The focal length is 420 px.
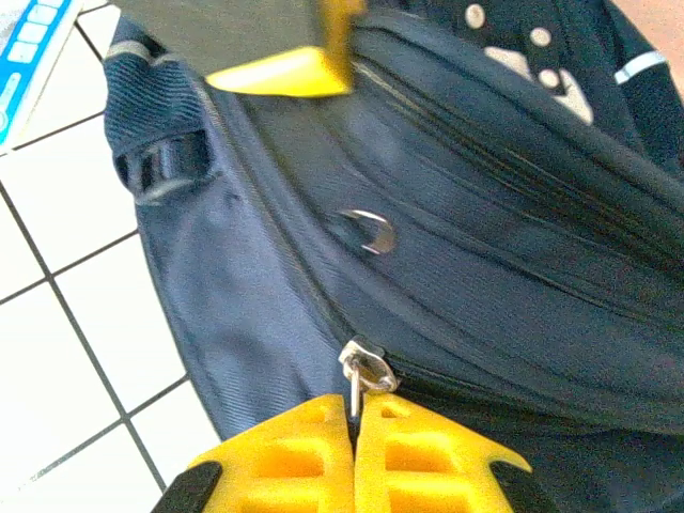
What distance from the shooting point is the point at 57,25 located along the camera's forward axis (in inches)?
12.79

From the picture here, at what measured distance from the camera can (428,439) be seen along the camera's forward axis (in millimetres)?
70

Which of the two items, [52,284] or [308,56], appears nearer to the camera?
[308,56]

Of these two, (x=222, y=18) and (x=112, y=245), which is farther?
(x=112, y=245)

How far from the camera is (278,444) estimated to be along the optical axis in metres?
0.071

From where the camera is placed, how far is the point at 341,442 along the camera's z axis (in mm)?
69

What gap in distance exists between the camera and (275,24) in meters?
0.091

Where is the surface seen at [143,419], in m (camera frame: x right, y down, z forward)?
(-0.110, 0.088, 0.232)

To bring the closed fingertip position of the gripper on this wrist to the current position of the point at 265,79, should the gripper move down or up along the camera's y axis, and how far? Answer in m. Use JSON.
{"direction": "up", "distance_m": 0.080}

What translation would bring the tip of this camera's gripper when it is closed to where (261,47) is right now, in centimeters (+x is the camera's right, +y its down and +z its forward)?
(-2.1, -8.4, 0.4)

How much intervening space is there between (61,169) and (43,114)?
0.159 feet

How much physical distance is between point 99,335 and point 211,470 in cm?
22.2

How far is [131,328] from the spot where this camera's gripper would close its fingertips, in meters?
0.201

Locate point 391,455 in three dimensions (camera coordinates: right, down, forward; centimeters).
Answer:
(0.8, 3.2, 7.0)

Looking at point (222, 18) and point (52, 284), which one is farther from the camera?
point (52, 284)

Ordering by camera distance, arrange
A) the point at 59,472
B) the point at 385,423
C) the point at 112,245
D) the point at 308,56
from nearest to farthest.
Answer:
the point at 385,423 < the point at 308,56 < the point at 59,472 < the point at 112,245

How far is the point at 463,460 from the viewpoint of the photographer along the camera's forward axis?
0.207 ft

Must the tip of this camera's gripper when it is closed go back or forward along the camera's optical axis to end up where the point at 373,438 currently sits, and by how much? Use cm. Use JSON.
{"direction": "back", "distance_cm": 2.4}

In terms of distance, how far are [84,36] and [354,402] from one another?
0.376m

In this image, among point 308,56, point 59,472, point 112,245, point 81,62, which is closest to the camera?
point 308,56

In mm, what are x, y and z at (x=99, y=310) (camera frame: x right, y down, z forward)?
(-145, 30, 251)

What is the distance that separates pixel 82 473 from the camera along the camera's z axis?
0.718 feet

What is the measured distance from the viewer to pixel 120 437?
227 mm

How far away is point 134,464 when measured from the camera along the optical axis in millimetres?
223

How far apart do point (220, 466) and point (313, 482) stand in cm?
1.5

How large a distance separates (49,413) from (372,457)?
237mm

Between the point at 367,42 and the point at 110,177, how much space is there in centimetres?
24.0
